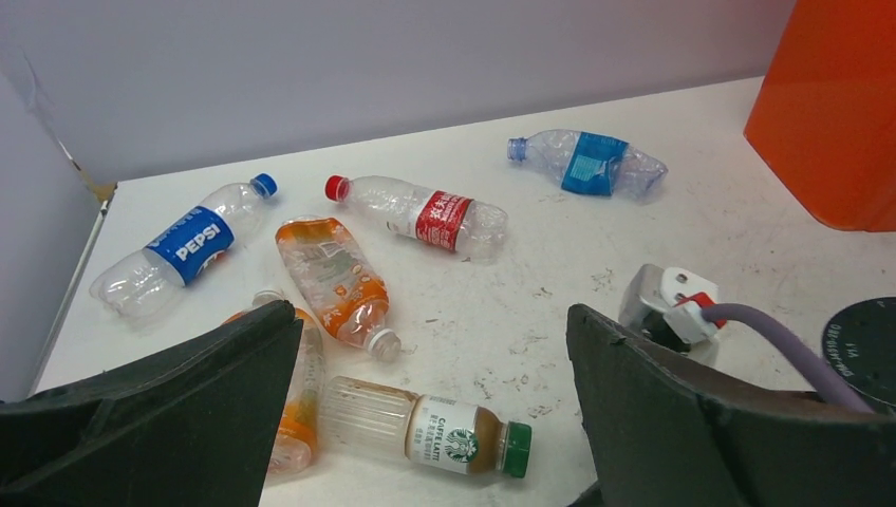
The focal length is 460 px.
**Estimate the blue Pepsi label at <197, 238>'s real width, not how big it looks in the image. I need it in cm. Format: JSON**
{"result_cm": 7.1}

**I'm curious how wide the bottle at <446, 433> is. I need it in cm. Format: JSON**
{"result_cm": 5.0}

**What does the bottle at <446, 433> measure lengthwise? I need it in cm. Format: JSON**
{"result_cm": 16.5}

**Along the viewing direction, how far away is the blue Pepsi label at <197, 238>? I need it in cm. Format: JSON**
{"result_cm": 50.3}

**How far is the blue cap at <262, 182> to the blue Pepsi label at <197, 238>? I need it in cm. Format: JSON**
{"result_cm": 11.8}

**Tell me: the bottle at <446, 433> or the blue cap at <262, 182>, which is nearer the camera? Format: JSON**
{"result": "bottle"}

